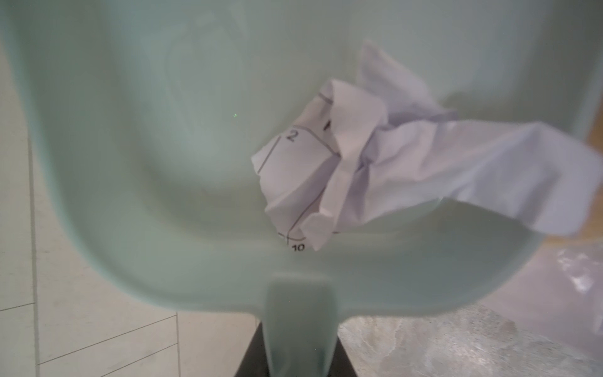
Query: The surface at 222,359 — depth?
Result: Around 335 mm
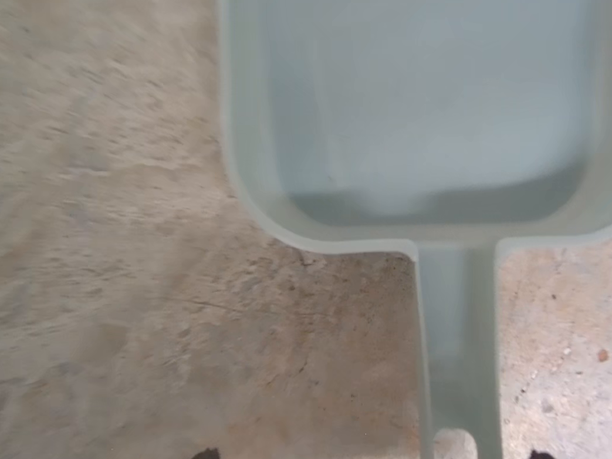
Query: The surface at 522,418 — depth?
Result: Around 114 mm
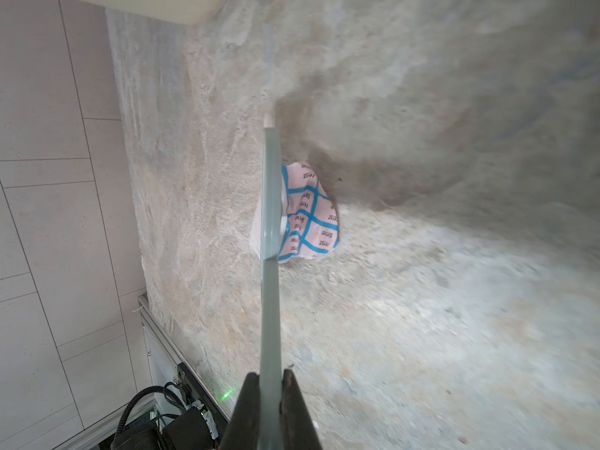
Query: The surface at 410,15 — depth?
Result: Around 124 mm
